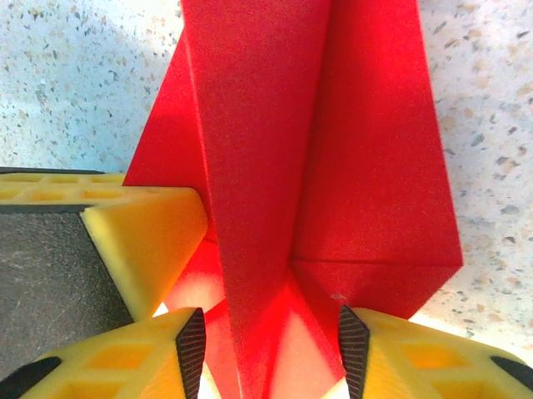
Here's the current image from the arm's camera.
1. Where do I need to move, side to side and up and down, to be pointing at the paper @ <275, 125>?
Right 0.0 cm, up 5.4 cm
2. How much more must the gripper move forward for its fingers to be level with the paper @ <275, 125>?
About 1.3 cm
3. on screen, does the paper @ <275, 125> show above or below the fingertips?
Above
